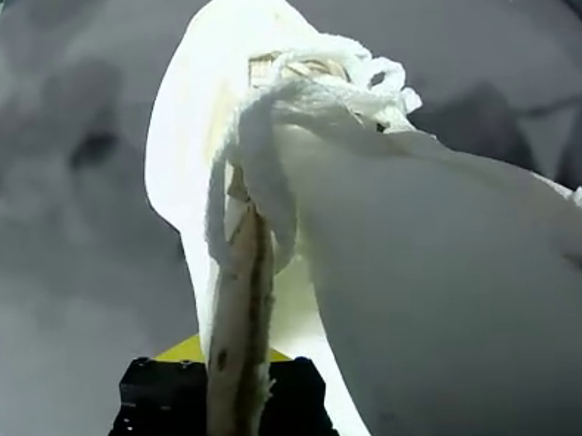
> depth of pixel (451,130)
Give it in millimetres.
192 mm
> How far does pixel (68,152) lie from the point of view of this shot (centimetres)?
20.1 cm
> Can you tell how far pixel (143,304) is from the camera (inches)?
8.0 in
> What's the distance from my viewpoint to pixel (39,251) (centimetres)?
20.5 cm
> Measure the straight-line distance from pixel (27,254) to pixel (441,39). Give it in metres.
0.392 m
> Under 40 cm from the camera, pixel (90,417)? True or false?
true
